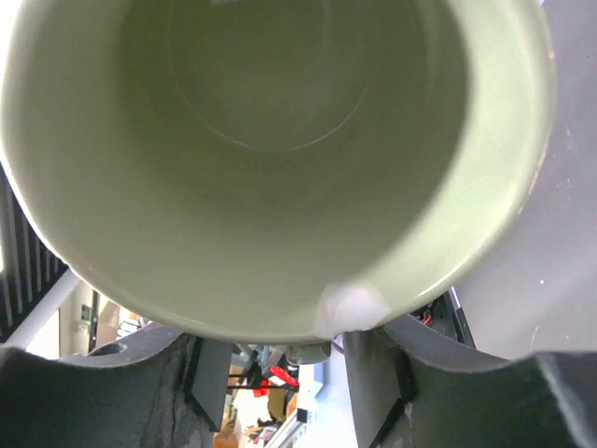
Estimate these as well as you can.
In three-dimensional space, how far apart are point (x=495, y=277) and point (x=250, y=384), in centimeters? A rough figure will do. 356cm.
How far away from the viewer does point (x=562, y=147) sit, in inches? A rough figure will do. 15in.
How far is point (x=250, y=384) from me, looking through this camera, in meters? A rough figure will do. 3.58m.
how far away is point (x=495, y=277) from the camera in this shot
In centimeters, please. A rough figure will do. 42cm.
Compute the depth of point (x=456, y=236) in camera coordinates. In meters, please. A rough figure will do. 0.07m.
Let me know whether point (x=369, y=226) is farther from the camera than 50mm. Yes.
